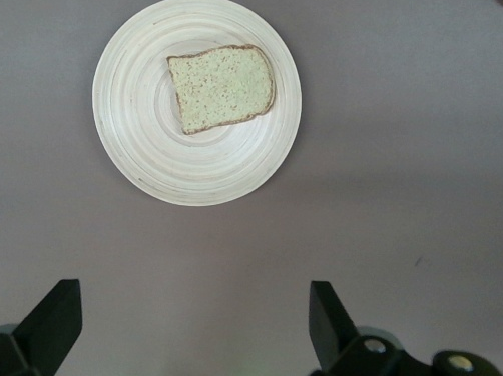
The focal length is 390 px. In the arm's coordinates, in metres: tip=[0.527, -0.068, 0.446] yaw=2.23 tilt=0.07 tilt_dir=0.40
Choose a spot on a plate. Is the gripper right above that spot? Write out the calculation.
Plate: at (212, 167)
Where the gripper would land: (217, 154)
Gap right in the image ≈ -0.008 m
Gap up in the image ≈ -0.020 m
Image right, in the arm's axes = (cos(yaw), sin(yaw)) = (cos(2.23), sin(2.23)) = (-0.612, 0.790)
Image up, in the arm's axes = (-sin(yaw), cos(yaw)) = (-0.790, -0.612)
Move = gap right * image right + gap up * image up = -0.008 * (-0.612, 0.790) + (-0.020) * (-0.790, -0.612) = (0.021, 0.006) m
New position = tip + move = (0.527, -0.068) + (0.021, 0.006) = (0.548, -0.062) m
Length of the move = sqrt(0.021^2 + 0.006^2) = 0.022 m
Lined up (within 0.02 m)? 0.022 >= 0.02, so no
